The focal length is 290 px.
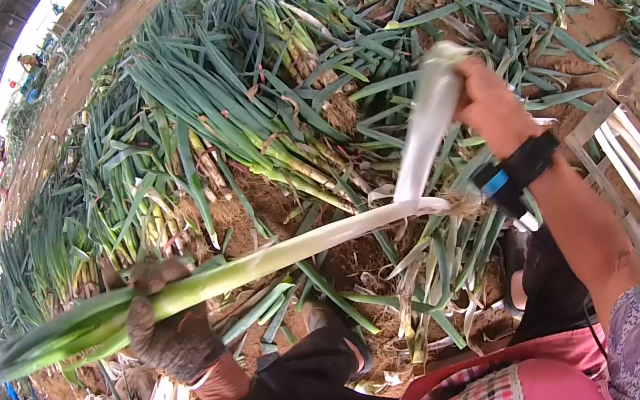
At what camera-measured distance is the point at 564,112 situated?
2.084 ft

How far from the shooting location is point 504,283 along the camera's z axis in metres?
0.592

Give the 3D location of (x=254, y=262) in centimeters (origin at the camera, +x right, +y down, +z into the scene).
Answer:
(-6.2, 5.7, 26.3)

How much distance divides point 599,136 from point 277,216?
874 millimetres

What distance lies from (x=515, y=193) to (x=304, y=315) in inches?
23.51

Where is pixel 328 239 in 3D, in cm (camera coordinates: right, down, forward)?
(0.8, 4.0, 30.2)

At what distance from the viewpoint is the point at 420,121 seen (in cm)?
32.2

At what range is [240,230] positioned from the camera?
0.875 meters

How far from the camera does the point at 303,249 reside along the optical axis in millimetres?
286

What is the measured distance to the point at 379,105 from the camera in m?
0.845

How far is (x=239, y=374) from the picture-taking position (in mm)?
254

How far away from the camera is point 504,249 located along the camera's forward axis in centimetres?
61.5

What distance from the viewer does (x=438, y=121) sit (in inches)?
12.01

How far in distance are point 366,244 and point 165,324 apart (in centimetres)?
56.3

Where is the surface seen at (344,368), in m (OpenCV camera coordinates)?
(0.041, 0.323, 0.496)

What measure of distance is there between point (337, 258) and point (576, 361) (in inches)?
23.23

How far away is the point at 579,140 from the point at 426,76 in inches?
18.29
